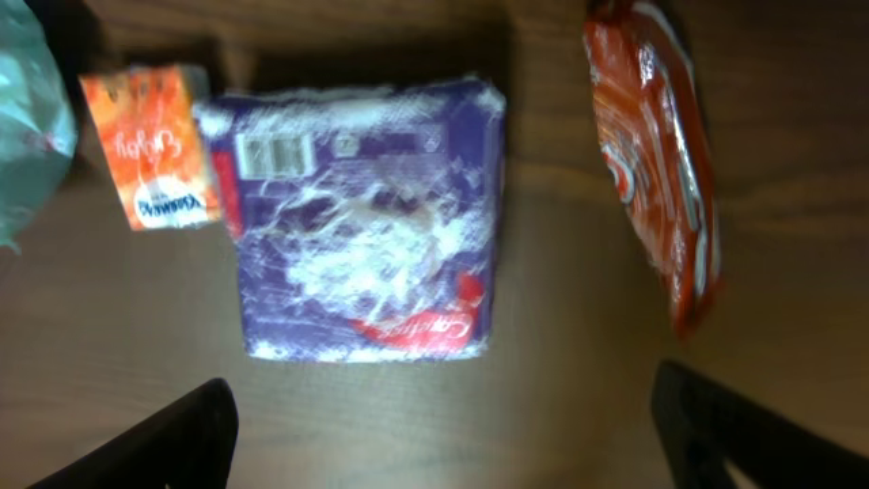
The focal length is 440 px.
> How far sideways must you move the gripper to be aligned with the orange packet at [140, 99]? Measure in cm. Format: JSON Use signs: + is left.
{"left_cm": 13.0}
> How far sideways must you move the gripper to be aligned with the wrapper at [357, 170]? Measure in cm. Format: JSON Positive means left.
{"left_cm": 3.0}
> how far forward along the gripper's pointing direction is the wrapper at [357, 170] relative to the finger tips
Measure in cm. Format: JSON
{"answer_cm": 10.1}
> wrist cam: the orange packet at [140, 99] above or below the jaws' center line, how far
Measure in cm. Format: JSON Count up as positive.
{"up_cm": 4.8}
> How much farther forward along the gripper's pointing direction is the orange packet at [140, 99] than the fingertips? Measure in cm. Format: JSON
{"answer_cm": 13.1}
